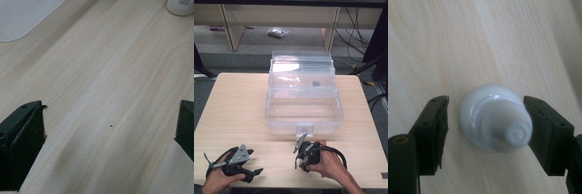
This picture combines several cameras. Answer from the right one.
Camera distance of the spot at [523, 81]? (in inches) 5.2 in
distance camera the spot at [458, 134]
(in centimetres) 12.6 cm
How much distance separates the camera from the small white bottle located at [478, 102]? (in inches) 4.4 in
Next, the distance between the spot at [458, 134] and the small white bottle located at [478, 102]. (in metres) 0.031 m
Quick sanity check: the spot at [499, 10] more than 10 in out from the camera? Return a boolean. false
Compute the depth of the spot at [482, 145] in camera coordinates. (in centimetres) 11.9 cm
